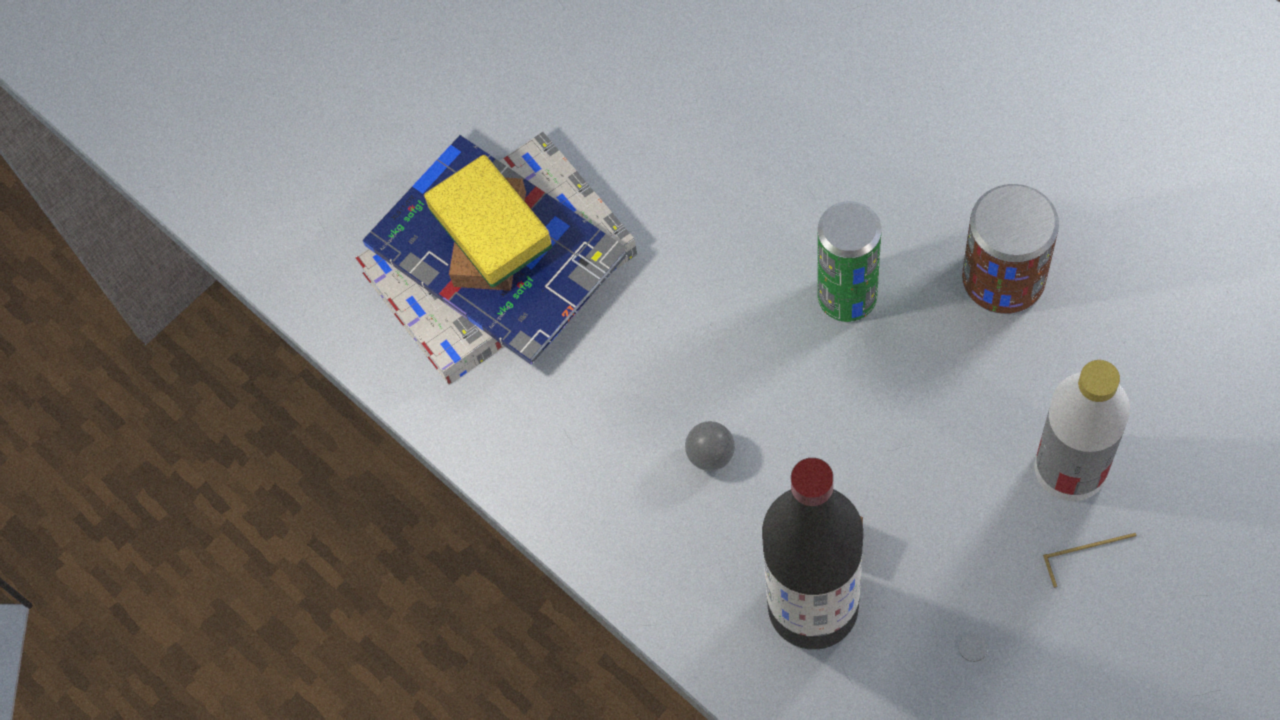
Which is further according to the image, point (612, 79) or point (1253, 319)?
point (612, 79)

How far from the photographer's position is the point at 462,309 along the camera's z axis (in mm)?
1740

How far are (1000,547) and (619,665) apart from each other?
0.976 m

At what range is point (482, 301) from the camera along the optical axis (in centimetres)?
174.2

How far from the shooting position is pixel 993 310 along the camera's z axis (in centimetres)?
173.6

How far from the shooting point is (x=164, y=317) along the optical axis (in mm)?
2783

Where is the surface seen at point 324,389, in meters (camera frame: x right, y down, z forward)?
(-0.438, 0.041, 2.739)

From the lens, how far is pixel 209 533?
2.665 metres

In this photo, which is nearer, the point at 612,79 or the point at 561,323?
the point at 561,323

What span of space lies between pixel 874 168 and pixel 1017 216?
194 millimetres

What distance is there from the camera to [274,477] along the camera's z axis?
269.1 cm

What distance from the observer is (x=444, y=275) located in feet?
5.761

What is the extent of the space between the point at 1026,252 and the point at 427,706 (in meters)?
1.203

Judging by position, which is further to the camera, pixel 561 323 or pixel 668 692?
pixel 668 692

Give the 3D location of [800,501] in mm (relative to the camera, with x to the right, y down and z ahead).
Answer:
(113, 99, 1383)

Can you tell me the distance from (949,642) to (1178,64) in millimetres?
601

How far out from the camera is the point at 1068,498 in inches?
65.41

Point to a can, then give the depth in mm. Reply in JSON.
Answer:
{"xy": [1009, 248], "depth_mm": 1646}

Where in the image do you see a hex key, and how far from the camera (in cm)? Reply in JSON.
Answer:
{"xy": [1077, 549], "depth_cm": 164.6}
